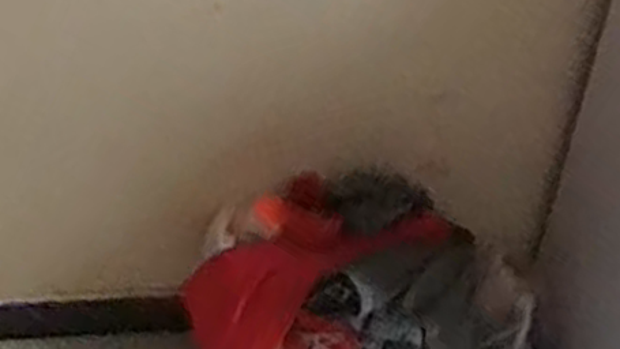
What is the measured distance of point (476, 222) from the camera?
1485 millimetres

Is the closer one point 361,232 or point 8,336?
point 361,232

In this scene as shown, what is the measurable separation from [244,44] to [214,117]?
13.9 cm

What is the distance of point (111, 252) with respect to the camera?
1.664 metres

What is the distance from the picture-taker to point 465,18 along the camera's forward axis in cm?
140.8

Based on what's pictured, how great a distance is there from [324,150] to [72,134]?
425mm

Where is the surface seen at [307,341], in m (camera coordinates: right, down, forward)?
(-0.004, 0.241, 1.375)

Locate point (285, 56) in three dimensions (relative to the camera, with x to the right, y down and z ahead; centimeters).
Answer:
(-4.0, -19.2, 151.8)

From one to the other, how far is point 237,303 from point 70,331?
428 millimetres

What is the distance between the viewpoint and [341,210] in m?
1.466

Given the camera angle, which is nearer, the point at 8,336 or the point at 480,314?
the point at 480,314

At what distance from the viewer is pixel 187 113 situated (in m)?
1.572

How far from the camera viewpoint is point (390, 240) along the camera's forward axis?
1396 millimetres

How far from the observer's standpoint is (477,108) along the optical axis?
1.442 m

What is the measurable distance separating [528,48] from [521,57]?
1.8 cm

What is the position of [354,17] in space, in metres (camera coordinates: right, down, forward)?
(0.071, -0.249, 1.471)

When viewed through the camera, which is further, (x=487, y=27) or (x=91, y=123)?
(x=91, y=123)

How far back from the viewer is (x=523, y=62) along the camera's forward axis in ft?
4.549

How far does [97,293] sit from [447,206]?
64.4 centimetres

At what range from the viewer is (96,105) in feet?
5.119

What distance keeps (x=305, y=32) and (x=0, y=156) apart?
0.551 m
